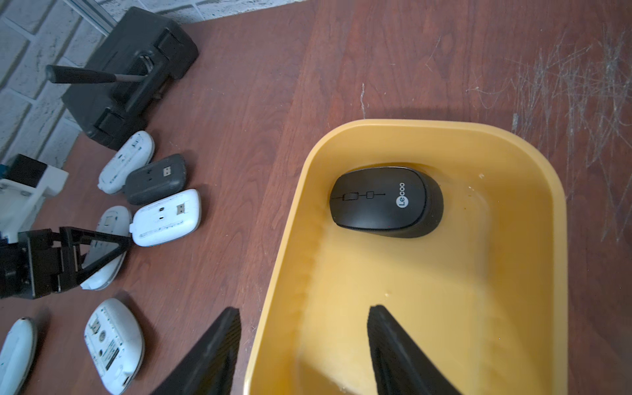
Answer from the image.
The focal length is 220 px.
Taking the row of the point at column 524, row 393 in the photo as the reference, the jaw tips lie above it.
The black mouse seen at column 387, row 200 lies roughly 124 millimeters from the fingertips.
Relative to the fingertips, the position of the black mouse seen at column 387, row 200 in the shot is higher.
